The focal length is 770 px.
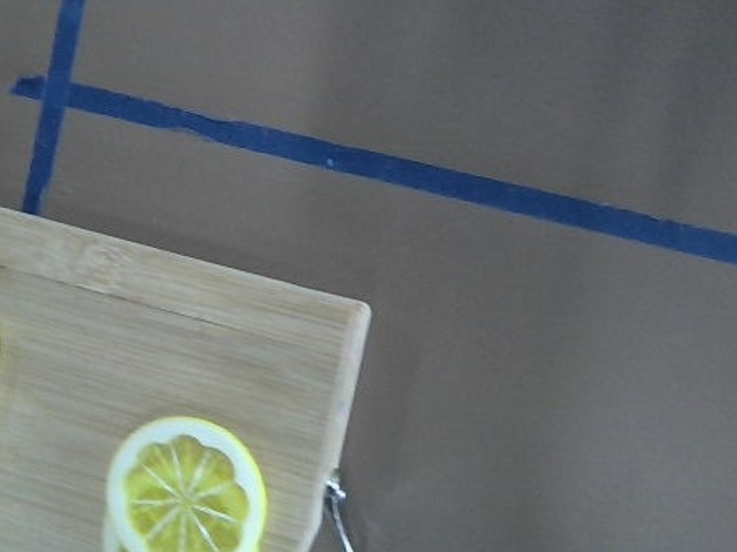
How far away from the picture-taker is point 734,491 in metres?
0.265

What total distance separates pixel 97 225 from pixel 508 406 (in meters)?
0.171

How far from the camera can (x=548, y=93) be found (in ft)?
0.870

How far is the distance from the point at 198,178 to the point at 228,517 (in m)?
0.124

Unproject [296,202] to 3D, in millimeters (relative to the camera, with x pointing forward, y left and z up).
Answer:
(287, 27, 28)

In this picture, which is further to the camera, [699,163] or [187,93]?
[187,93]

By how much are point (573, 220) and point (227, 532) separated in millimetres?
164

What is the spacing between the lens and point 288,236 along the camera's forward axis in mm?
289

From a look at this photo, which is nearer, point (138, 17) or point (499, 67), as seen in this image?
point (499, 67)

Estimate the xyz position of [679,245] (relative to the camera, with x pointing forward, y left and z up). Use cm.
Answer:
(26.1, -10.8, 1.1)

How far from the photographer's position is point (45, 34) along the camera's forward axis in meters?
0.302

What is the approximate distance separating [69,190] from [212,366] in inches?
3.67

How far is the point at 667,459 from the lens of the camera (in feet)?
0.881

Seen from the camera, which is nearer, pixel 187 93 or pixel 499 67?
pixel 499 67

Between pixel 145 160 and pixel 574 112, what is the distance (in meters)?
0.162

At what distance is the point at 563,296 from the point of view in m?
0.271

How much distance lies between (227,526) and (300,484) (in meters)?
0.029

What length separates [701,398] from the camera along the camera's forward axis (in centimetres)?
26.4

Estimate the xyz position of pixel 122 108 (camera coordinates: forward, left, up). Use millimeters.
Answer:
(298, 94, 64)

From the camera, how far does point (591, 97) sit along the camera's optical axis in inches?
10.32

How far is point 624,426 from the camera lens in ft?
0.888
